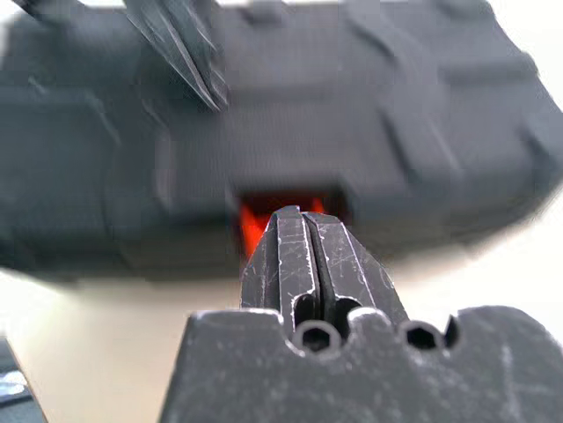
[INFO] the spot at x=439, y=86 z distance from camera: 141 mm
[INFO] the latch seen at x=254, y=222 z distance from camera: 116 mm
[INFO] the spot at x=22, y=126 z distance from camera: 130 mm
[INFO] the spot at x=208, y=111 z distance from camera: 132 mm
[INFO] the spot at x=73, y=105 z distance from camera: 133 mm
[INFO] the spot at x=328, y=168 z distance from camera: 114 mm
